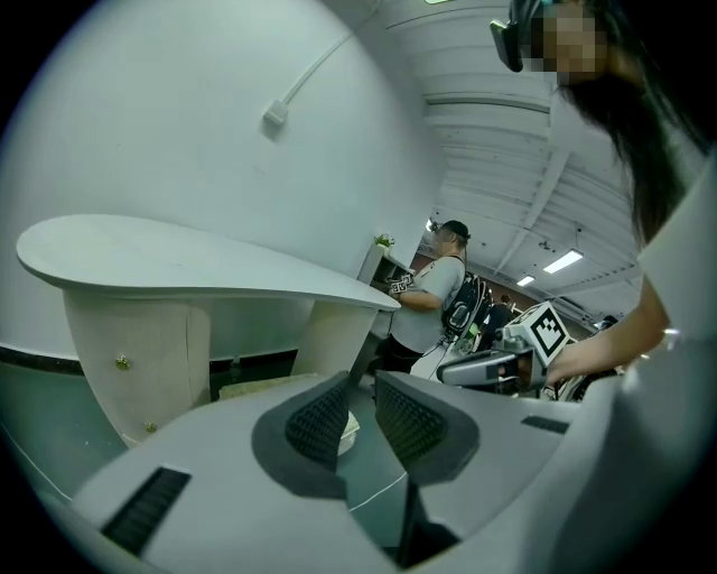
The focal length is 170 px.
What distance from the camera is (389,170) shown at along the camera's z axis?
111.4cm

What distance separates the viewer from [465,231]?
3.322ft

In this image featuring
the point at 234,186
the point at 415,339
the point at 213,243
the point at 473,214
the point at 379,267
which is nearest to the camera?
the point at 213,243

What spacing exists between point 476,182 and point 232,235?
2.689 m

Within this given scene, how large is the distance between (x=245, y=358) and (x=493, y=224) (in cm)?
377.9

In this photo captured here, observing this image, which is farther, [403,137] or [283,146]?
[403,137]

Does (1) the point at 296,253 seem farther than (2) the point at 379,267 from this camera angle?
No

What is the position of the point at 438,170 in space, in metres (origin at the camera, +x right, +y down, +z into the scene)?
(0.943, -1.380, 1.667)

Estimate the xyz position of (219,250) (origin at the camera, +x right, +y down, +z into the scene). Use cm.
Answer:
(-37.8, -9.9, 37.5)

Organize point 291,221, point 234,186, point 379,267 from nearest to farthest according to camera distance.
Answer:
point 234,186, point 291,221, point 379,267

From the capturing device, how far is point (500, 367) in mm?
165

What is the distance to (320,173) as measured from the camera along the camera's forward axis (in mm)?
774

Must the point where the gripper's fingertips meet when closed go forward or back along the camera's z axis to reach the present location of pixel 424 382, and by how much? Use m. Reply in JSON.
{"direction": "back", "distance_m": 0.027}

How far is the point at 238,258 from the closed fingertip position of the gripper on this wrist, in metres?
0.443

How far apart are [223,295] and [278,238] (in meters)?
0.625

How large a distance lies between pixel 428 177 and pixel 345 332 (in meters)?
1.817

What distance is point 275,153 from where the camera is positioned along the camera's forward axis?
57.8 cm

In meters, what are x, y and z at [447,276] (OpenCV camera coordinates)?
(0.521, -0.063, 0.928)

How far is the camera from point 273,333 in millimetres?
942

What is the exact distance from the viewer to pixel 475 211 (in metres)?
2.425

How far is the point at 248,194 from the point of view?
583 millimetres

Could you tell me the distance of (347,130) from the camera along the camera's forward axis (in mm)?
752

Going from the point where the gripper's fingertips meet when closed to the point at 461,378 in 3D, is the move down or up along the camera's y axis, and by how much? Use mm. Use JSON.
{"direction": "down", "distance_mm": 61}

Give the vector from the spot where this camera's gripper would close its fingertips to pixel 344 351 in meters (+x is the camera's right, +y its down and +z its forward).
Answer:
(-0.071, 0.224, 0.588)

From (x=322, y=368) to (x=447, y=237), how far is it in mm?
1086

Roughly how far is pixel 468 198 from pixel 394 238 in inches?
71.60

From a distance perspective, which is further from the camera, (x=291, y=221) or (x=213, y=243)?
(x=291, y=221)
